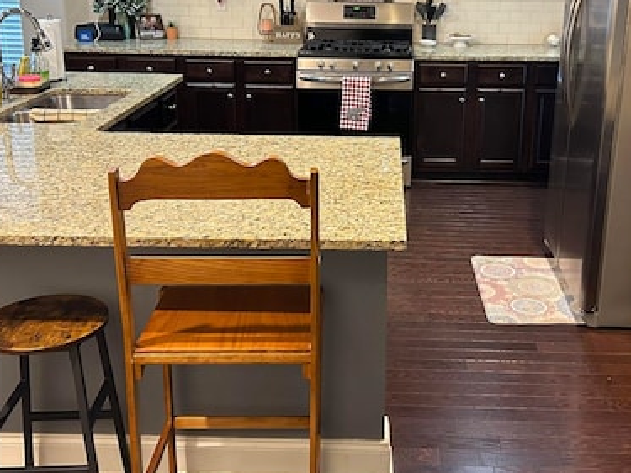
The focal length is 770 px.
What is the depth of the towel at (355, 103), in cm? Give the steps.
Opposite edges: (357, 75), (354, 132)
Actual span: about 37.8 cm
Span in pixels = sqrt((357 - 354)^2 + (132 - 75)^2) = 57 px
Distance from the camera = focal length * actual span / span in pixels = 770 * 37.8 / 57 = 510.6 cm
